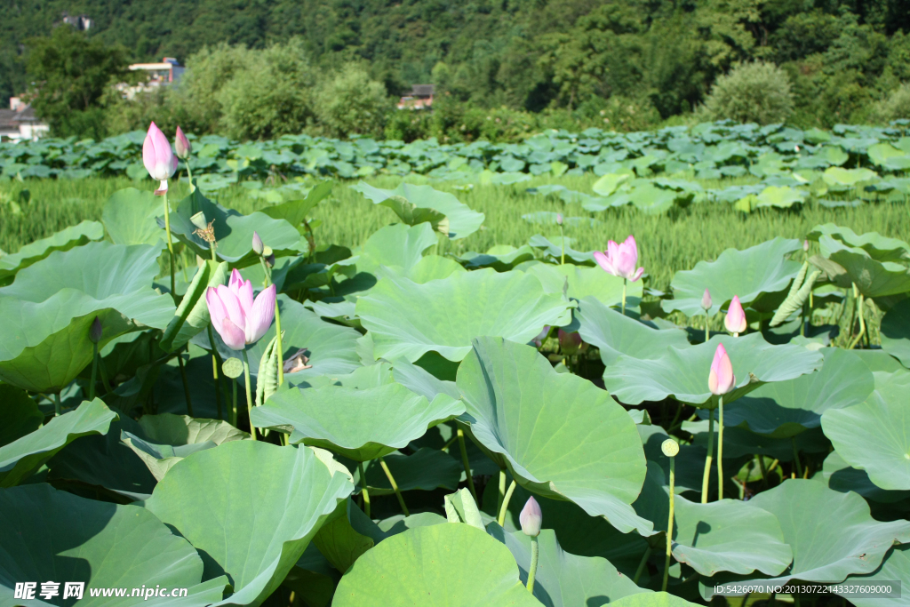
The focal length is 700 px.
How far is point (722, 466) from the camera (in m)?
1.84
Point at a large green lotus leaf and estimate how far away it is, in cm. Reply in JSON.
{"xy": [696, 370], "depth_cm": 178.8}
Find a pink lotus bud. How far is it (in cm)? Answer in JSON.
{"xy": [240, 311], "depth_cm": 139.7}
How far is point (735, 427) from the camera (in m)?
1.88
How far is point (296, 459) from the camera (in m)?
1.23
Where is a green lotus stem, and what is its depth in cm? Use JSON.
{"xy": [670, 526], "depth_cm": 135.9}
